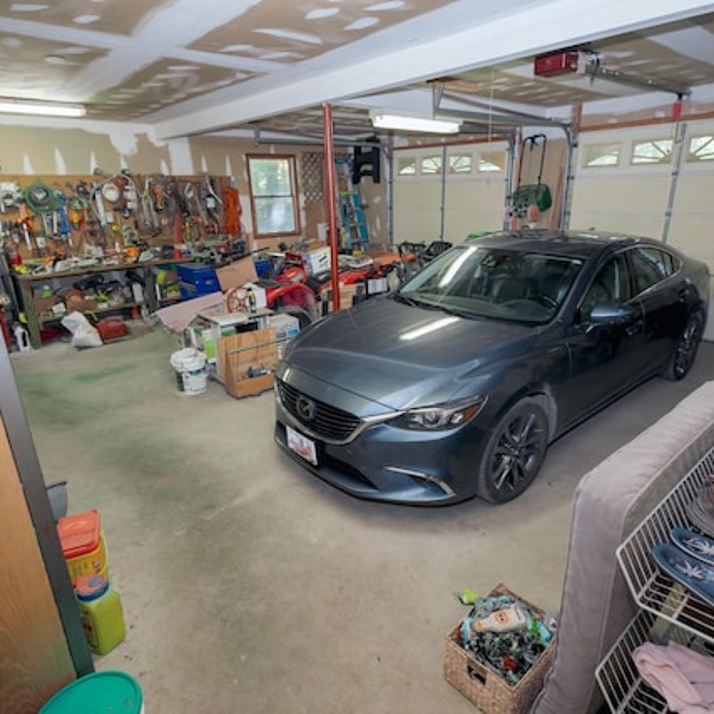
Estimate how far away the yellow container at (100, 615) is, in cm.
183.6
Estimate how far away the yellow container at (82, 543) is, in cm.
191.4
